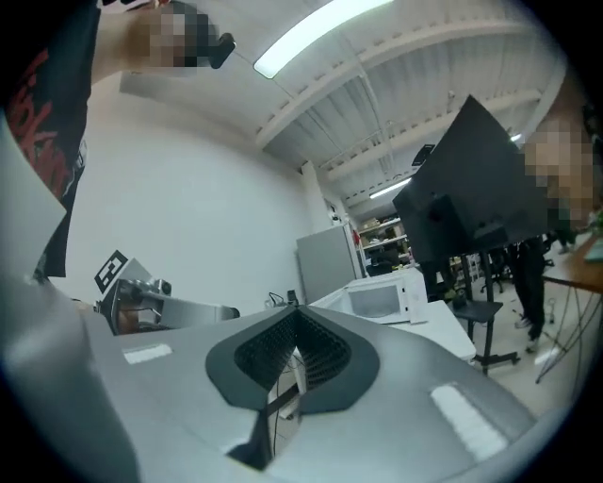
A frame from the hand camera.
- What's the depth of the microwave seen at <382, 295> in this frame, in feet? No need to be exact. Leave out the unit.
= 3
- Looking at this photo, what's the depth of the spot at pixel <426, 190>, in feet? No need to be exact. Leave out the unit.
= 3
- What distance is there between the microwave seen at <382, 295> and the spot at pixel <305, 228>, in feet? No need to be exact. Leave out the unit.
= 4
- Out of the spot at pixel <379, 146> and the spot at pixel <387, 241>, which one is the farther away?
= spot at pixel <387, 241>
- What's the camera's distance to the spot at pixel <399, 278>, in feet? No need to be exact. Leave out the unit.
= 2
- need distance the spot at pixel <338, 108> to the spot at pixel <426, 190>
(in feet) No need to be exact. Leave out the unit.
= 5
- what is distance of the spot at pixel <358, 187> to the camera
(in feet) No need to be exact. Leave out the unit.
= 11
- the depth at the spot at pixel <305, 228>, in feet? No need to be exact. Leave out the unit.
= 6
